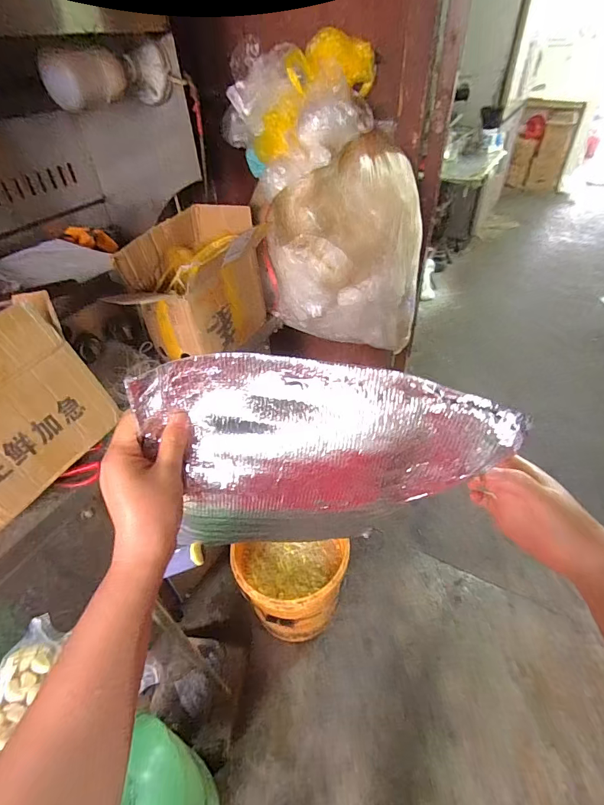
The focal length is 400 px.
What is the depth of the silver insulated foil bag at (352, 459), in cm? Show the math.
Endpoints: (140, 441), (528, 429)
True size ≈ 30.5 cm
Apparent size = √((528 - 140)² + (441 - 429)²) = 388 px
Distance from the camera = focal length × true size / apparent size = 400 × 30.5 / 388 = 31.4 cm
